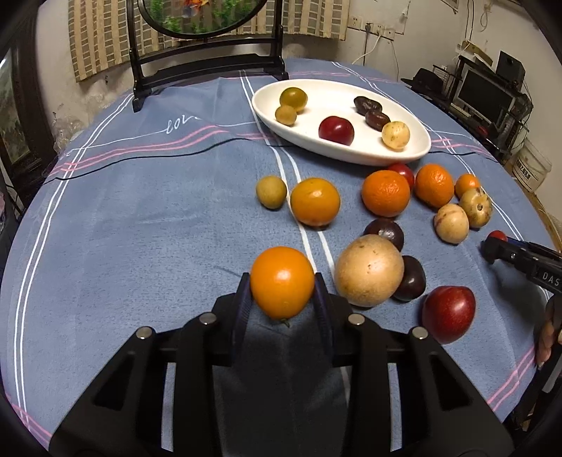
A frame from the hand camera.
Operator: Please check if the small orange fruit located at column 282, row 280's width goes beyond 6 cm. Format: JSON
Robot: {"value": false}
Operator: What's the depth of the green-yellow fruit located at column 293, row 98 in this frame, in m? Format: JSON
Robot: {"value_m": 0.260}
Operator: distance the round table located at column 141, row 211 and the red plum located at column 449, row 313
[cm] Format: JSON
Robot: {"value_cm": 25.0}
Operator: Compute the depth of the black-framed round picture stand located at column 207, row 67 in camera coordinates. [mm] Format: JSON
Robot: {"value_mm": 388}
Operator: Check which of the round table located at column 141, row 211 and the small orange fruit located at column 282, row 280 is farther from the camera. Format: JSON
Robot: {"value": "round table"}
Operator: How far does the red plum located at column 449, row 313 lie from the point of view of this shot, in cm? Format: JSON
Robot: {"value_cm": 9.2}
